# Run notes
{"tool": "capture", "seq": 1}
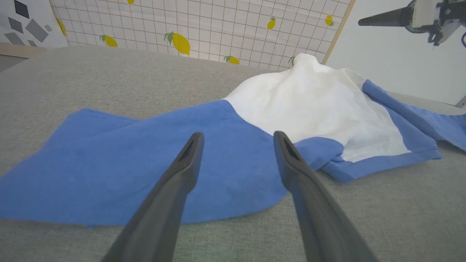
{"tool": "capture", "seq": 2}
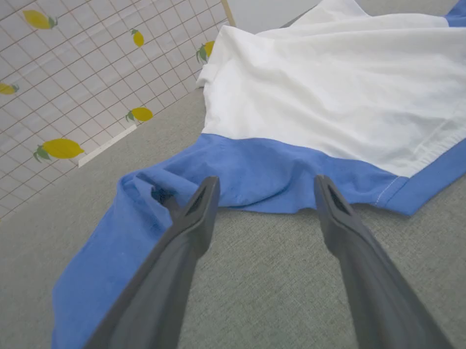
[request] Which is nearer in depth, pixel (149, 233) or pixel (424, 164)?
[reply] pixel (424, 164)
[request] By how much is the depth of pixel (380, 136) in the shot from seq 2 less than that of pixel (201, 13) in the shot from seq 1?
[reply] 22.0 in
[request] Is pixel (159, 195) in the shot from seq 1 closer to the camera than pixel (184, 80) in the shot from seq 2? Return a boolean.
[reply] true
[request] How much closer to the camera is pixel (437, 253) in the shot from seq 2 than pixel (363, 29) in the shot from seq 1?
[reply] 28.1 in
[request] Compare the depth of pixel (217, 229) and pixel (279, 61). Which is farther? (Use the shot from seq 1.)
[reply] pixel (279, 61)
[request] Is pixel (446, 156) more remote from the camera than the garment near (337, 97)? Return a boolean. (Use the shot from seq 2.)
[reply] false
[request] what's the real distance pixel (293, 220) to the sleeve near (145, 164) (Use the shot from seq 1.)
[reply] approximately 5.4 in
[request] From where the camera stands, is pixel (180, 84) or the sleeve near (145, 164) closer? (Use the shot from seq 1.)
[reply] the sleeve near (145, 164)
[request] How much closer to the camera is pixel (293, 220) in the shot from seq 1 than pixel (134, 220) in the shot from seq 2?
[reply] 2.8 in
